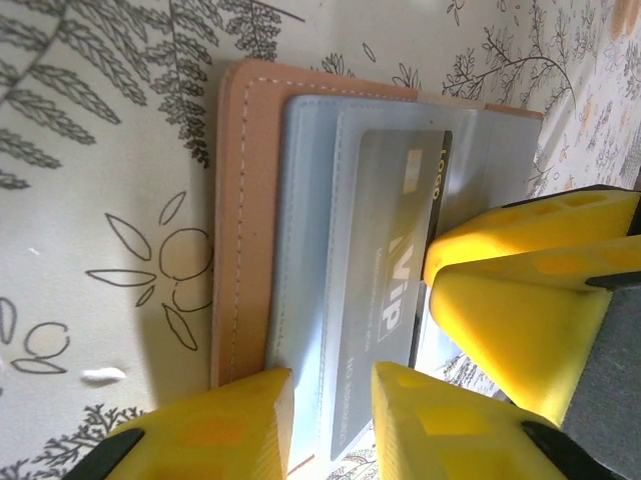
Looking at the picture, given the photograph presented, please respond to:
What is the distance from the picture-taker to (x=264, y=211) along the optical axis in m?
0.073

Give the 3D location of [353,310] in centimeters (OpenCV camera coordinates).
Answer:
(0.7, 1.8, 9.8)

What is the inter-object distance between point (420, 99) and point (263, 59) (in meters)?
0.052

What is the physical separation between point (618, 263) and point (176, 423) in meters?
0.093

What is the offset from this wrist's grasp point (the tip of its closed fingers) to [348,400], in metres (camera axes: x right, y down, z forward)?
(0.005, 0.011, 0.015)

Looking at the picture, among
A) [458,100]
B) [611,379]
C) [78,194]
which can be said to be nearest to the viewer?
[78,194]

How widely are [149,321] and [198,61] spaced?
46mm

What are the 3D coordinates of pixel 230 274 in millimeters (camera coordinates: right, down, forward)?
(-17, 6, 72)

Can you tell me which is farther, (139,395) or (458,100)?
(458,100)

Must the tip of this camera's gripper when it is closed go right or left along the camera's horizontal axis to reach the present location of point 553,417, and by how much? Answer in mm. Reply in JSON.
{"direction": "right", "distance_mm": 48}

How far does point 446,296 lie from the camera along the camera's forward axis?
10.1 cm

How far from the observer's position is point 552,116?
7.88 inches

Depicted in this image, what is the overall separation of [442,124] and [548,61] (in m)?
0.109

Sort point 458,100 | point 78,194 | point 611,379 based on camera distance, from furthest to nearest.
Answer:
1. point 458,100
2. point 611,379
3. point 78,194

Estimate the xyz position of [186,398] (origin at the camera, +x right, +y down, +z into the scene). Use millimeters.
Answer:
(-28, 33, 80)

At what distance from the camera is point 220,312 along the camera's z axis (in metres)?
0.074

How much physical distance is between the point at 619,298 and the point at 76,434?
0.100m

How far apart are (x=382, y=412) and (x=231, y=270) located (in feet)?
0.140

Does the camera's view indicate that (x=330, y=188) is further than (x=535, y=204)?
No

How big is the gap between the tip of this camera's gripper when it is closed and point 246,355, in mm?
24

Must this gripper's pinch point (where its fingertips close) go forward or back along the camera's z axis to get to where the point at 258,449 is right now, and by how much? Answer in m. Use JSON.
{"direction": "back", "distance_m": 0.033}

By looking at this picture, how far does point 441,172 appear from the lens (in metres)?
0.117

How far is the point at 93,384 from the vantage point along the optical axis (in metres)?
0.065

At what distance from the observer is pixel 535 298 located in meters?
0.082

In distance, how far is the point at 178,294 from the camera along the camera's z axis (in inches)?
2.85

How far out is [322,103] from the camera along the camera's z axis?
72 mm
